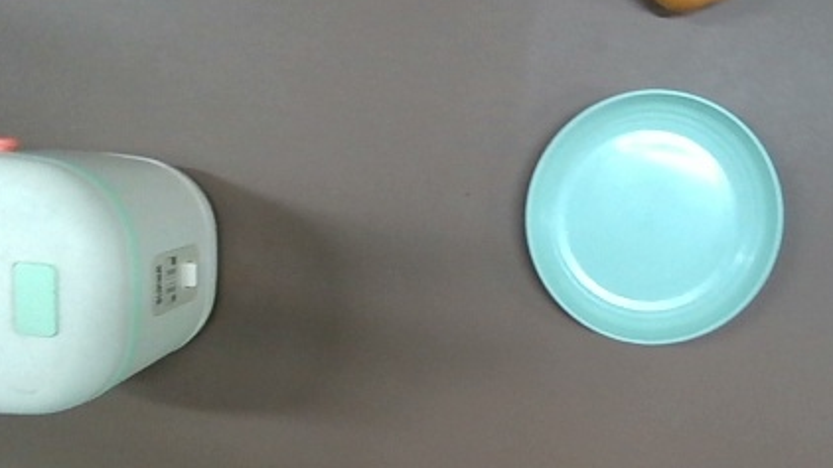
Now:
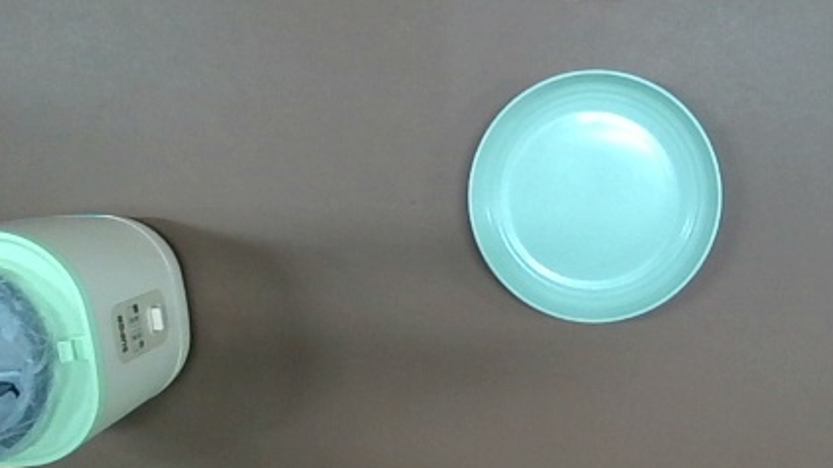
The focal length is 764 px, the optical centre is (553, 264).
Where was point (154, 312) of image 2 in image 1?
[189, 268]
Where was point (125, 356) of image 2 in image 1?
[157, 308]
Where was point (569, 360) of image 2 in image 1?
[599, 376]
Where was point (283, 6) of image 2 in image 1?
out of view
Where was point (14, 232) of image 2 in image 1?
[68, 163]
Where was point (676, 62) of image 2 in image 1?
[754, 95]
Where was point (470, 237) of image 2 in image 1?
[522, 240]
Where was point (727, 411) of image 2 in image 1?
[748, 449]
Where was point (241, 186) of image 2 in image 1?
[293, 151]
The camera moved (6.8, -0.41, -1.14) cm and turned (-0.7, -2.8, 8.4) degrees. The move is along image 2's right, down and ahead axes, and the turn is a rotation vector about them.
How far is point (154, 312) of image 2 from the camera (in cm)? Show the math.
Same point in image 1: (189, 268)
Lens distortion: small
With the camera's turn undone = (189, 268) rotated by (0.7, 2.8, -8.4) degrees = (237, 308)
Disparity in x = 237 - 154 = 83 px
Pixels from centre = 237 - 553 = -316 px
Depth = (focal length * move right - pixels from centre * move ahead) / disparity = (764 * 6.8 - (-316) * (-1.14)) / 83 = (5195.2 - 360.24) / 83 = 4834.96 / 83 = 58.3 cm
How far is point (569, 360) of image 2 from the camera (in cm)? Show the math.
Same point in image 1: (599, 376)
Lens distortion: small
With the camera's turn undone = (599, 376) rotated by (0.7, 2.8, -8.4) degrees = (652, 356)
Disparity in x = 652 - 569 = 83 px
Pixels from centre = 652 - 553 = 99 px
Depth = (focal length * move right - pixels from centre * move ahead) / disparity = (764 * 6.8 - 99 * (-1.14)) / 83 = (5195.2 - (-112.86)) / 83 = 5308.06 / 83 = 64.0 cm
